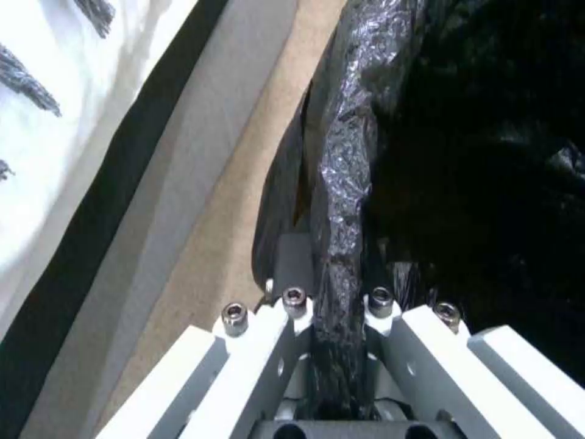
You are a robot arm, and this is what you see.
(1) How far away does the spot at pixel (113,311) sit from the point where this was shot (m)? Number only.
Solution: 0.427
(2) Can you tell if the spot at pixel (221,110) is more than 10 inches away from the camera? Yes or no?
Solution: yes
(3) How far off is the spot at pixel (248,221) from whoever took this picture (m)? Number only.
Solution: 0.547
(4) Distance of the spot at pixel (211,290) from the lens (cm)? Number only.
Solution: 49.7
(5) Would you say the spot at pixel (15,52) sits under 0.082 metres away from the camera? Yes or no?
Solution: no
